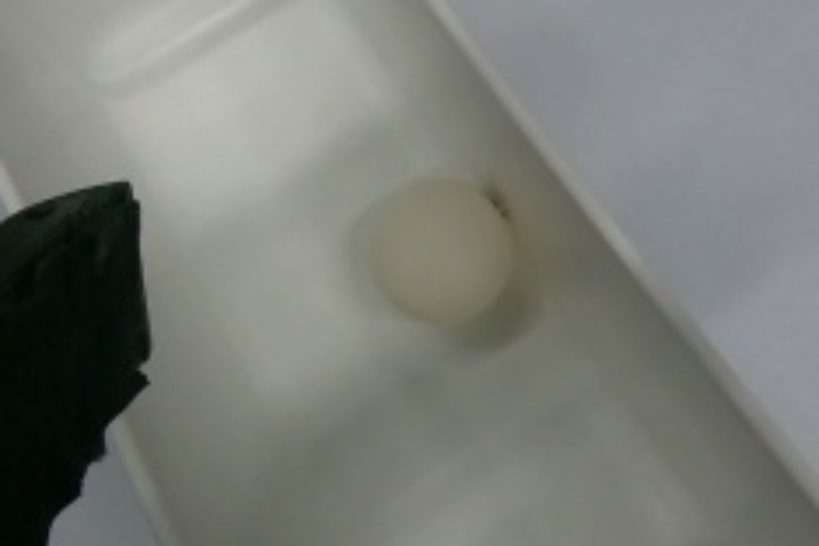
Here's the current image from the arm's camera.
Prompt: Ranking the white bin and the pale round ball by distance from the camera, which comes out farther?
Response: pale round ball

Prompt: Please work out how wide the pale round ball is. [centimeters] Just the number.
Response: 4.5

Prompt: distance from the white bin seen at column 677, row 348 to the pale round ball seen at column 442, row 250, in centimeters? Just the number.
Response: 10.1

